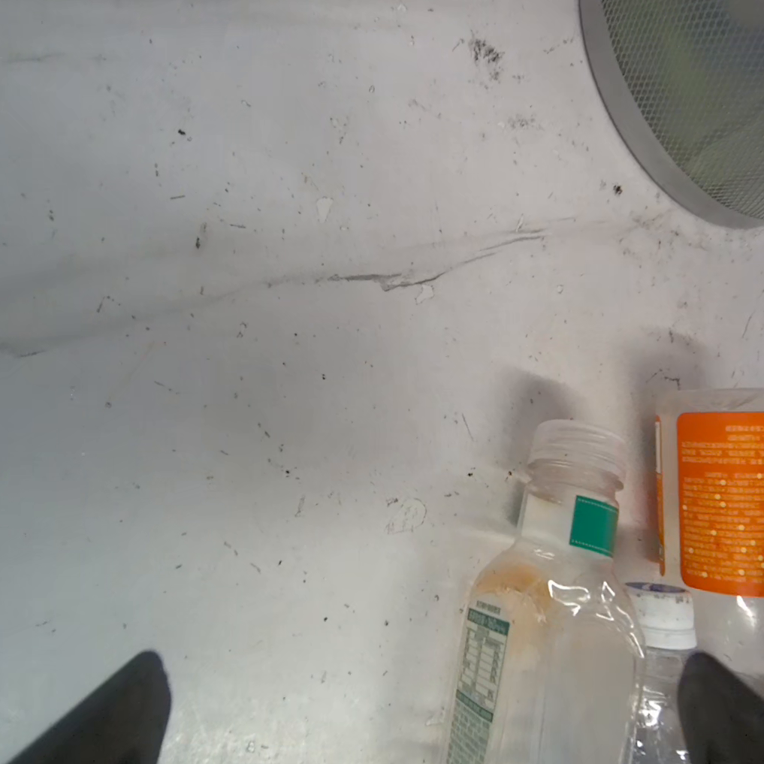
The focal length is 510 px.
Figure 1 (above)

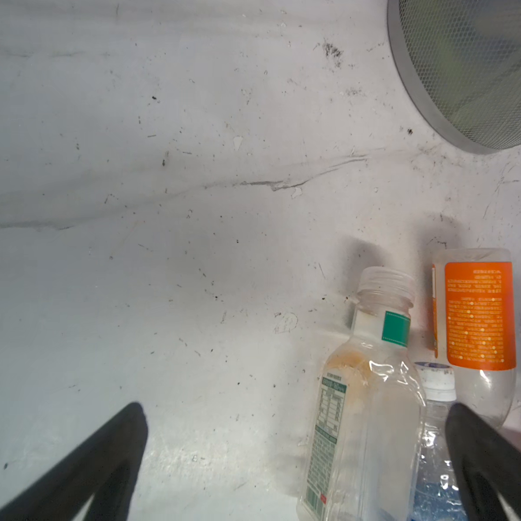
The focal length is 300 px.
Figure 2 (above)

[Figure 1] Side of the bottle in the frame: right.
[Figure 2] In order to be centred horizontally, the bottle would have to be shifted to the left.
